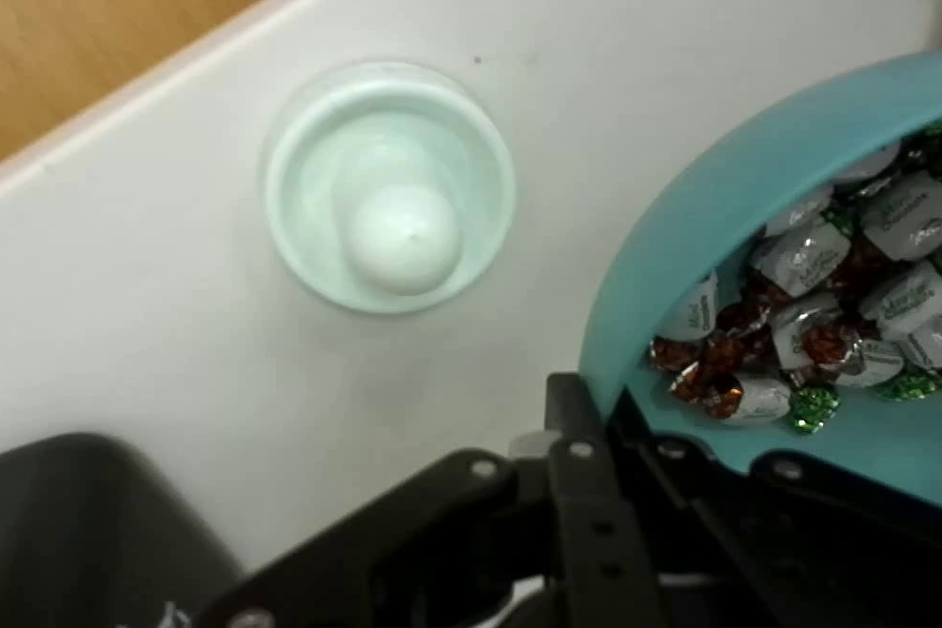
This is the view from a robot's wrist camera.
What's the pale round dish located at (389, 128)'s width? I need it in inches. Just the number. 3.9
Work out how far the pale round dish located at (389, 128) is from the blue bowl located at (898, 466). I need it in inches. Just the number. 8.6
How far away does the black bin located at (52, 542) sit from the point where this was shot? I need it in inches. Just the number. 10.7
